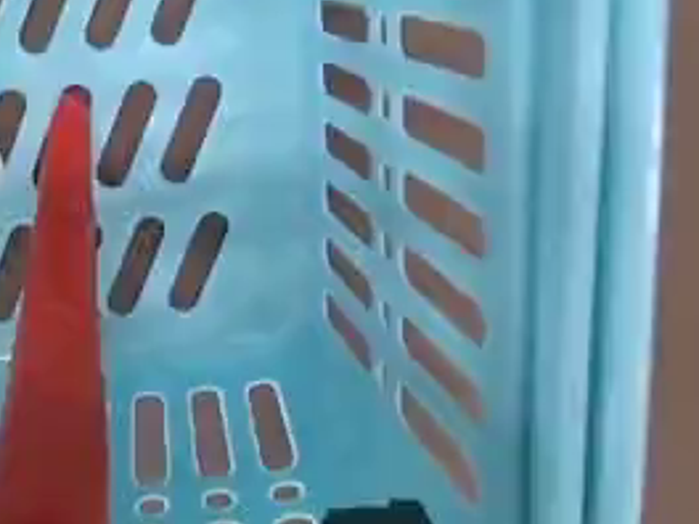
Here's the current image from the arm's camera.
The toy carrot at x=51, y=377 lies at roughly 0.269 m from the camera.
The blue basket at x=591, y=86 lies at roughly 0.182 m from the camera.
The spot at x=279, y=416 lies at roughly 0.335 m from the camera.
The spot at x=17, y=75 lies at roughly 0.328 m from the camera.
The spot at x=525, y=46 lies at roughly 0.191 m from the camera.
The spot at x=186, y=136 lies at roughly 0.345 m from the camera.
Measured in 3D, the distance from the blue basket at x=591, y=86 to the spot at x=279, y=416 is 0.184 m.
